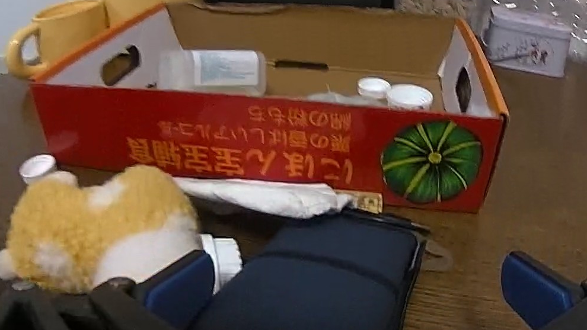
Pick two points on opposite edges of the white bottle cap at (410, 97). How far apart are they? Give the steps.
Real span ≈ 4.1 cm
Endpoints: (386, 97), (433, 97)
Apparent span = 433 − 386 = 47 px
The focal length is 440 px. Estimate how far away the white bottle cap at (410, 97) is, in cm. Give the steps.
Depth = focal length × real span ÷ apparent span = 440 × 4.1 ÷ 47 = 38.4 cm
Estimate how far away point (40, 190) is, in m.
0.175
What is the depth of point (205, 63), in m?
0.321
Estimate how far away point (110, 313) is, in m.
0.071
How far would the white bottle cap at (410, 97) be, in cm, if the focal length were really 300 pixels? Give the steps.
Depth = focal length × real span ÷ apparent span = 300 × 4.1 ÷ 47 = 26.2 cm
